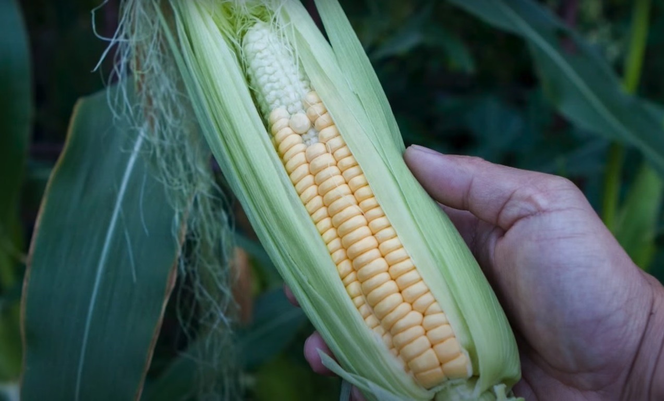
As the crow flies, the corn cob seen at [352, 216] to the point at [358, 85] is 5.8cm.
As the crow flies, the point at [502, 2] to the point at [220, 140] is 23.1cm.
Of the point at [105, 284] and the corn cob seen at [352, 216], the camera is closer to the corn cob seen at [352, 216].
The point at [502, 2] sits 49.2cm from the camera.
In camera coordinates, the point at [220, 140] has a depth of 34.4cm.
